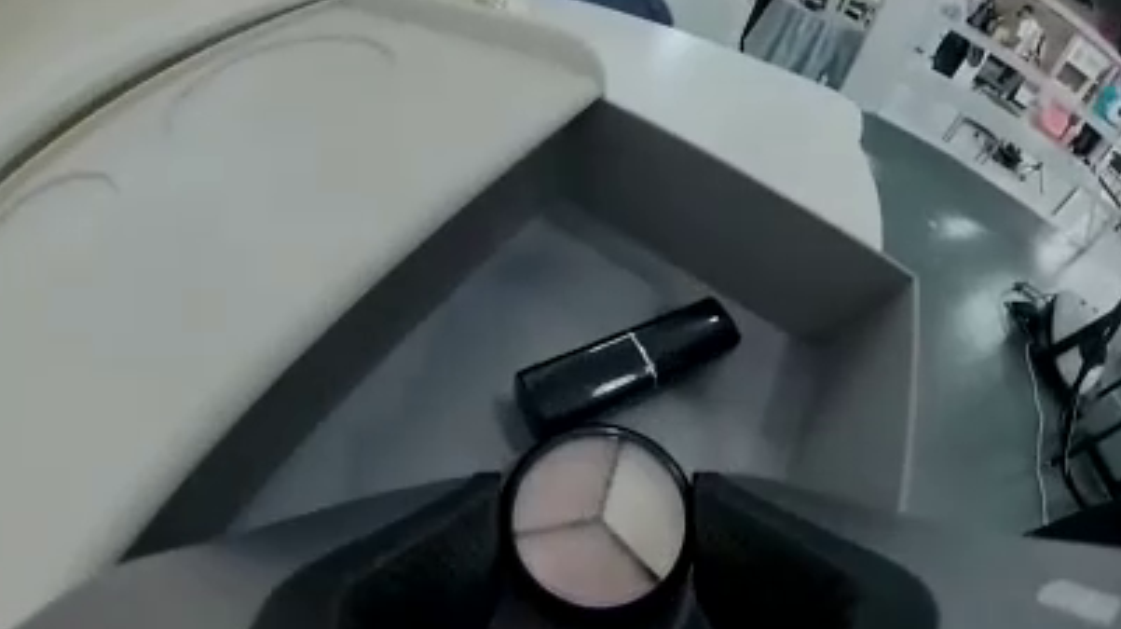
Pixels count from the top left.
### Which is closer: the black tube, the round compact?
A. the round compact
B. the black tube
A

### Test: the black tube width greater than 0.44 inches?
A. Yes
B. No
A

